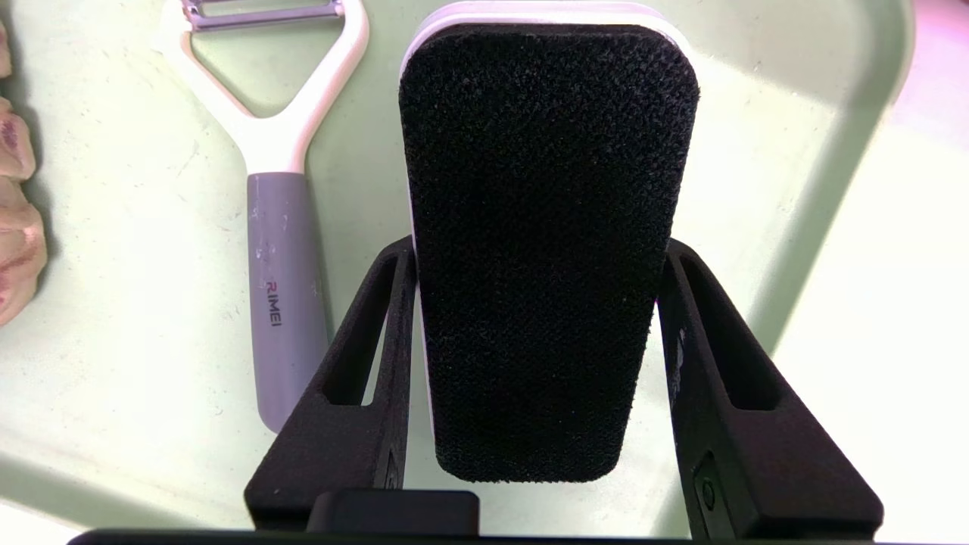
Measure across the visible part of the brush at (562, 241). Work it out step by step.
True span ≈ 5.4 cm
Edge pixels: (413, 241), (667, 241)
Apparent span = 667 - 413 = 254 px
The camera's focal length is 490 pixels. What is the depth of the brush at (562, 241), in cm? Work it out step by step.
Distance = focal length * true span / apparent span = 490 * 5.4 / 254 = 10.4 cm
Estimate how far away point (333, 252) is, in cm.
17.0
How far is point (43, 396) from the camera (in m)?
0.177
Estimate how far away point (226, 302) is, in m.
0.173
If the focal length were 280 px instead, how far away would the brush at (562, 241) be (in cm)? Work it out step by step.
Distance = focal length * true span / apparent span = 280 * 5.4 / 254 = 6.0 cm
